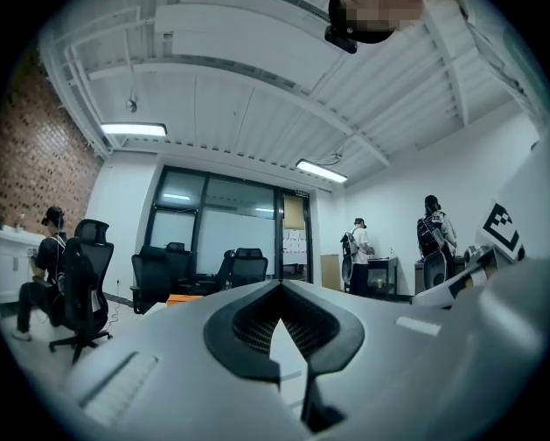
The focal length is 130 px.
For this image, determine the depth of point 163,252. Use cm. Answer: around 144.4 cm
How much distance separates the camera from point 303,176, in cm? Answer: around 307.6 cm
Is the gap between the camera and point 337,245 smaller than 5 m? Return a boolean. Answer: true
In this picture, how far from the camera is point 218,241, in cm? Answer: around 239.4 cm
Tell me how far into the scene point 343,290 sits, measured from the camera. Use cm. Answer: around 268.8 cm
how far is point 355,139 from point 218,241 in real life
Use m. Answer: around 2.994 m
